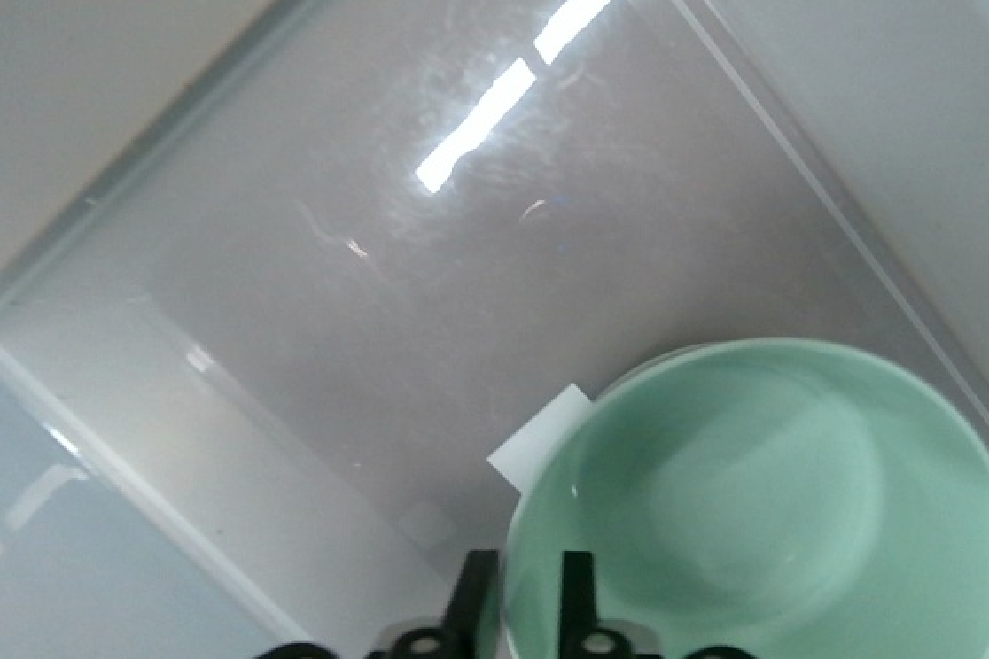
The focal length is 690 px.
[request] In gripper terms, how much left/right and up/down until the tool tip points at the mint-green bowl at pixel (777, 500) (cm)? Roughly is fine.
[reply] right: 7 cm, up: 1 cm
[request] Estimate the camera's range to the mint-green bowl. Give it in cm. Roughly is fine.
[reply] approximately 20 cm
